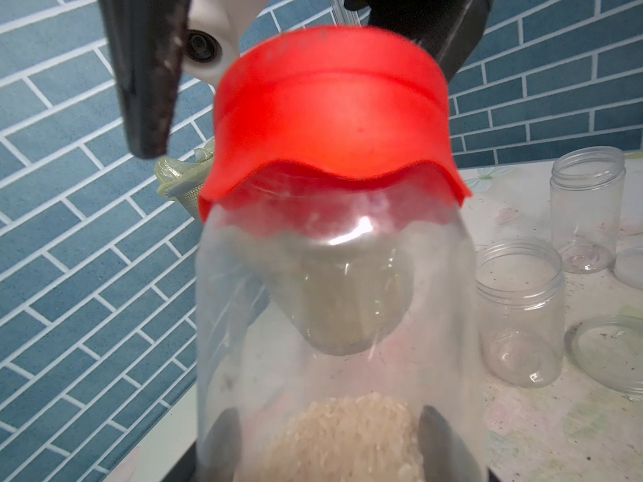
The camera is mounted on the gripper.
As for point [623, 237] and point [475, 38], the farther away is point [623, 237].
As for point [13, 338] and point [248, 357], the farther away is point [13, 338].
distance from point [623, 237] to point [135, 195] is roughly 676 millimetres
The range from the camera to point [101, 421] is 428 millimetres.
Point [135, 195] has a depth from the camera of 442 millimetres.
